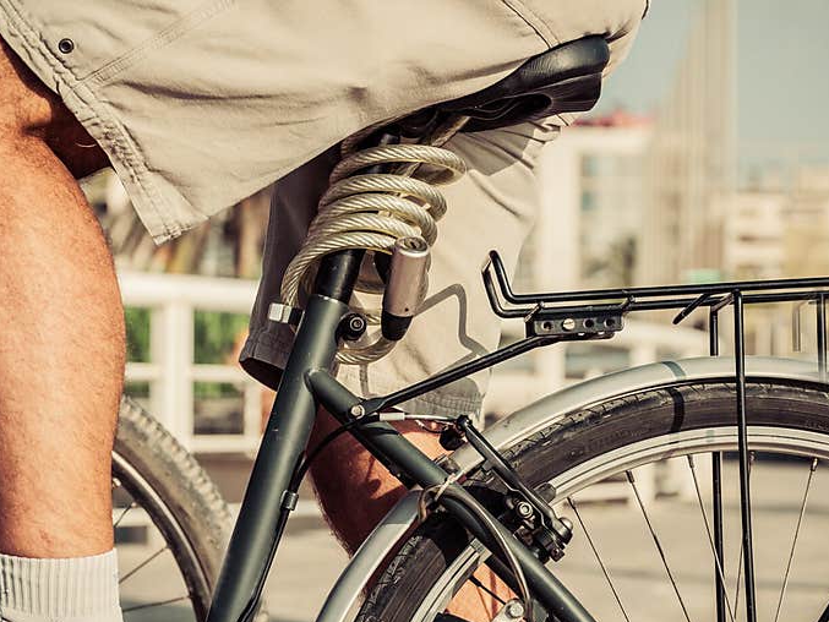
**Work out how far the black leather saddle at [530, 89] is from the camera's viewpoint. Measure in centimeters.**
about 149.2 centimeters

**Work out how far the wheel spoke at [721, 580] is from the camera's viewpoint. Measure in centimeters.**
about 148.1 centimeters

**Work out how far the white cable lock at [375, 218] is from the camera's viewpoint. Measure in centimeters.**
about 149.3 centimeters

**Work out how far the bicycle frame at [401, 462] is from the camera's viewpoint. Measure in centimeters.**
about 147.0 centimeters

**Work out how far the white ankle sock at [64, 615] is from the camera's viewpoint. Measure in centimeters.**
about 142.1 centimeters

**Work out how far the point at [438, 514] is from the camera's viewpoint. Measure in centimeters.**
about 145.5 centimeters

